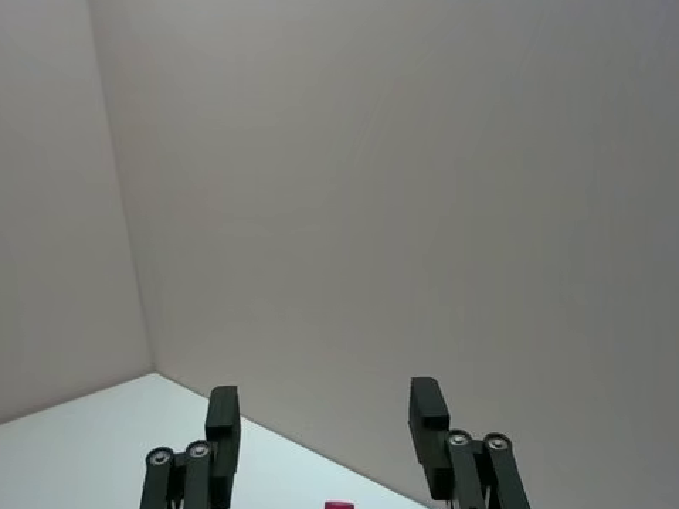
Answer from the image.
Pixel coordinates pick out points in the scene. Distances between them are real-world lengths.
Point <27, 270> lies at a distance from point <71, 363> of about 14.6 centimeters.
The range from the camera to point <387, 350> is 48.9 centimeters.
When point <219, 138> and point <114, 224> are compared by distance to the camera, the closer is point <219, 138>.
